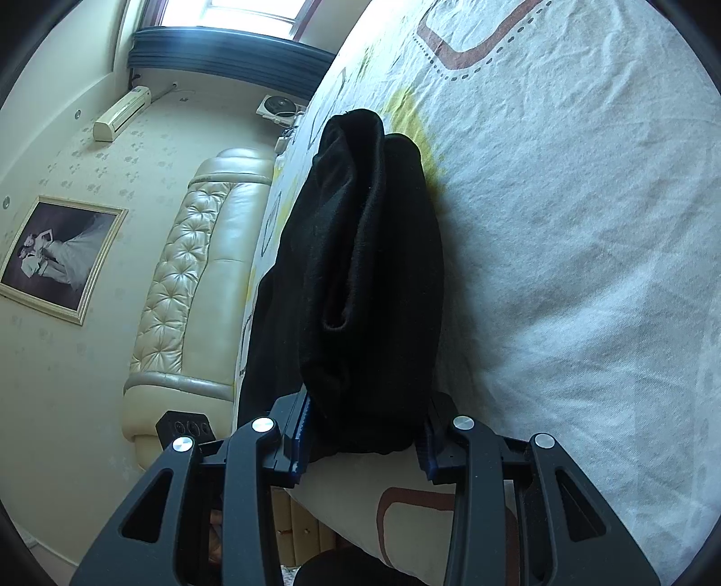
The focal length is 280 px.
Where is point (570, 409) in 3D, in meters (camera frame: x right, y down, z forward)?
(0.065, 0.033, 0.064)

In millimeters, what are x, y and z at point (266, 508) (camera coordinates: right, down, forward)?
(-24, 50, 52)

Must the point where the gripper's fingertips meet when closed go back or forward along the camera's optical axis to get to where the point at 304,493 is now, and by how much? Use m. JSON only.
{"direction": "forward", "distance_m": 0.104}

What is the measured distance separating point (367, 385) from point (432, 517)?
0.076m

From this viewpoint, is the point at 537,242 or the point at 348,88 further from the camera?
the point at 348,88

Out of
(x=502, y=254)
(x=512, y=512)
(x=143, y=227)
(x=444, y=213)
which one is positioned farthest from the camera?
(x=143, y=227)

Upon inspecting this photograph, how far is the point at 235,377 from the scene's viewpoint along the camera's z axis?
104.9cm

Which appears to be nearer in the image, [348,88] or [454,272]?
[454,272]

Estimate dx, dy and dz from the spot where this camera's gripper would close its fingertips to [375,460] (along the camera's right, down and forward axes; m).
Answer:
(0.006, 0.054, 0.014)

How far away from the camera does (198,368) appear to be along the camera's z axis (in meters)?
1.018

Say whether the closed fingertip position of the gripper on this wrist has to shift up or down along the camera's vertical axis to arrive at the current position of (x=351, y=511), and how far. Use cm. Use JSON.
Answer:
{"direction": "down", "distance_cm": 10.7}

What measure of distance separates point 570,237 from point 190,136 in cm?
286.7

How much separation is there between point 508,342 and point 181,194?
2253mm

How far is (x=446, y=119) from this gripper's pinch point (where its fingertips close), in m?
0.167

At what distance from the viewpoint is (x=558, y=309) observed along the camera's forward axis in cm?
7.7

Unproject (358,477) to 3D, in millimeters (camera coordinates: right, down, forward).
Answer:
(-4, 112, 155)

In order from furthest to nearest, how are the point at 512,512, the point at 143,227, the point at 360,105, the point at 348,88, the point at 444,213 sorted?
the point at 143,227 → the point at 348,88 → the point at 360,105 → the point at 444,213 → the point at 512,512

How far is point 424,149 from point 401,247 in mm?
106

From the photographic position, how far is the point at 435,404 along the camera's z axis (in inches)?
3.72

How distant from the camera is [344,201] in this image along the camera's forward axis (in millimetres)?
108

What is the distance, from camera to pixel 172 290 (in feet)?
3.764

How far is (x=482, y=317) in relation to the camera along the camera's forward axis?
4.02 inches

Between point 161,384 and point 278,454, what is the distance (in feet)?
4.043

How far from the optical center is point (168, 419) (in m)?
0.226

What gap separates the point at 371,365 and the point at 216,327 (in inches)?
48.37

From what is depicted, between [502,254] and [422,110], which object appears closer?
[502,254]

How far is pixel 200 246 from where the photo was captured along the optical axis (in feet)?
4.222
